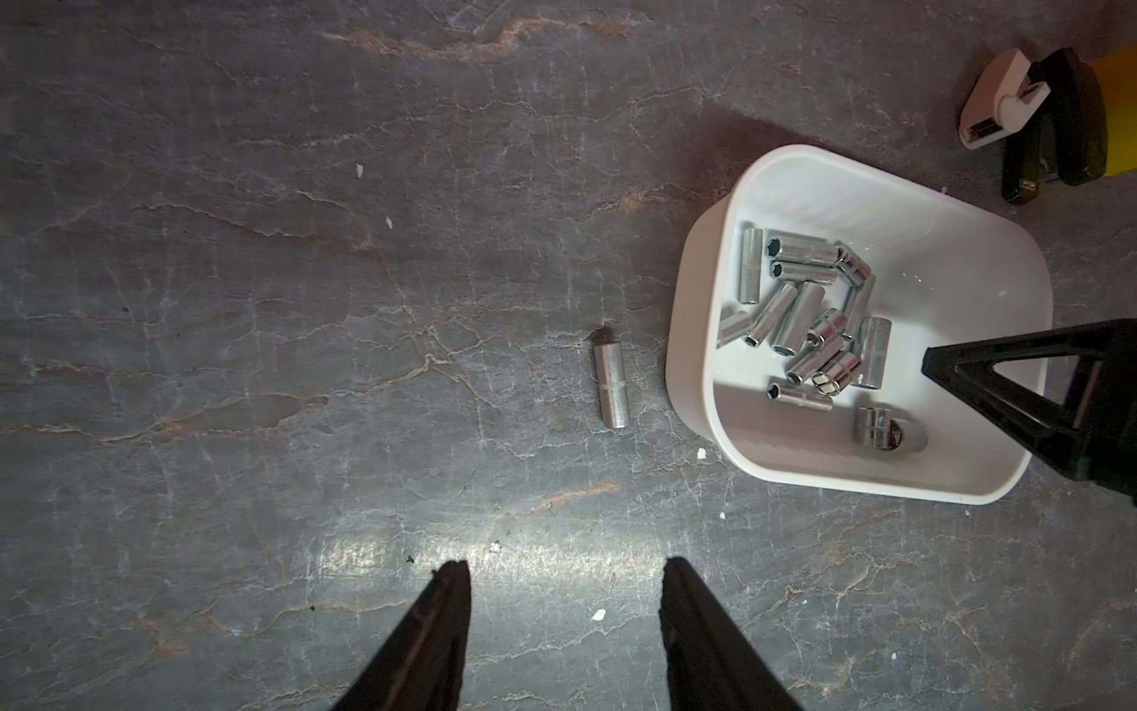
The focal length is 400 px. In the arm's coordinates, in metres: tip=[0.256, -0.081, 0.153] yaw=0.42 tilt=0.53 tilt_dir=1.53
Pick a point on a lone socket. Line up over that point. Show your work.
Lone socket: at (609, 387)
Spot straight below the gripper: (502, 445)
Error right in the image ~ 0.061 m
Error up in the image ~ 0.032 m
Image right, in the arm's axes = (cos(yaw), sin(yaw)) = (cos(0.42), sin(0.42)) = (0.913, 0.408)
Image up, in the arm's axes = (-sin(yaw), cos(yaw)) = (-0.408, 0.913)
Move = error right * image right + error up * image up = 0.061 * (0.913, 0.408) + 0.032 * (-0.408, 0.913) = (0.043, 0.054) m
Goal = tip + move = (0.256, -0.081) + (0.043, 0.054) = (0.299, -0.027) m
Length of the move = sqrt(0.043**2 + 0.054**2) = 0.069 m
Already lined up (within 0.02 m)? 0.069 >= 0.02, so no
